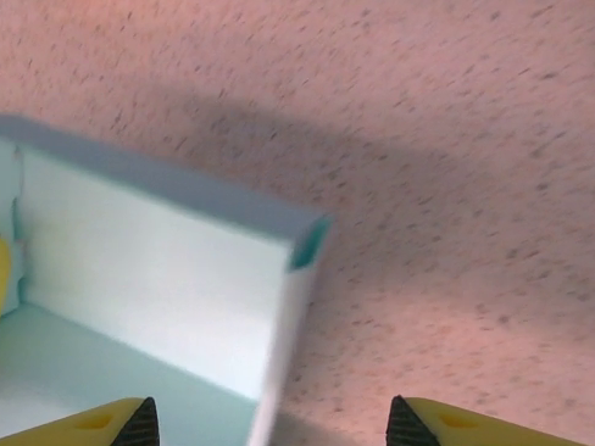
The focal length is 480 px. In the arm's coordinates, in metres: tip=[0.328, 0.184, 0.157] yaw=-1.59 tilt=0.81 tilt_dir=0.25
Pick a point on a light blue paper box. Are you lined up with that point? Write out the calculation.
Light blue paper box: at (162, 278)
Spot straight below the gripper: (358, 408)
Offset right in the image ≈ -0.074 m
Offset up in the image ≈ 0.056 m
Image right, in the arm's axes = (cos(yaw), sin(yaw)) = (cos(-1.59), sin(-1.59)) = (-0.019, -1.000)
Image up, in the arm's axes = (-sin(yaw), cos(yaw)) = (1.000, -0.019)
Move = offset right × image right + offset up × image up = -0.074 × (-0.019, -1.000) + 0.056 × (1.000, -0.019) = (0.057, 0.073) m
New position = tip + move = (0.328, 0.184) + (0.057, 0.073) = (0.385, 0.257) m
Length of the move = √(0.057² + 0.073²) = 0.093 m
Lined up (within 0.02 m)? 0.093 ≥ 0.02, so no
